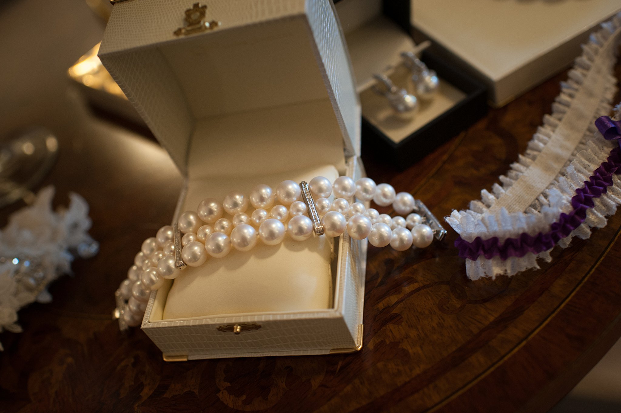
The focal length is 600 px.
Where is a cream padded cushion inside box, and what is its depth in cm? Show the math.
Location: (257, 266)
Edges: (164, 309), (338, 175)
Size in pixels = sqrt((338 - 164)^2 + (309 - 175)^2) = 220 px
True size: about 9.3 cm
Distance from the camera = focal length * true size / size in pixels = 600 * 9.3 / 220 = 25.4 cm
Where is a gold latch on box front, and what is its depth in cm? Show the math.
Location: (238, 328)
Edges: (218, 329), (260, 327)
Size in pixels = sqrt((260 - 218)^2 + (329 - 327)^2) = 42 px
True size: about 1.7 cm
Distance from the camera = focal length * true size / size in pixels = 600 * 1.7 / 42 = 24.3 cm
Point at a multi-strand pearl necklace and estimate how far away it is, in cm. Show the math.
Location: (274, 228)
Edges: (130, 268), (418, 201)
Size in pixels = sqrt((418 - 130)^2 + (268 - 201)^2) = 296 px
True size: about 13.2 cm
Distance from the camera = focal length * true size / size in pixels = 600 * 13.2 / 296 = 26.8 cm
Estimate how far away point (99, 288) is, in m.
0.316
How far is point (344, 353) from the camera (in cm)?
25.5
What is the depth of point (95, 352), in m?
0.289
